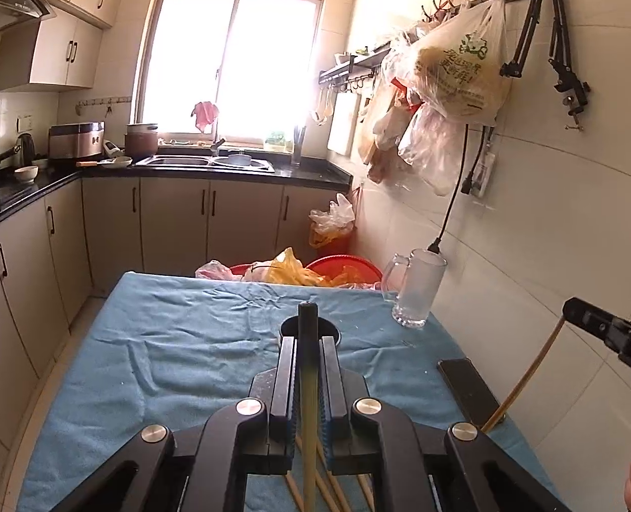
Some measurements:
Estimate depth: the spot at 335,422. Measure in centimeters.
7.4 centimetres

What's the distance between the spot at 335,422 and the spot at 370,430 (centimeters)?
1.0 centimetres

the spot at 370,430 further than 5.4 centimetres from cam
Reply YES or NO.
YES

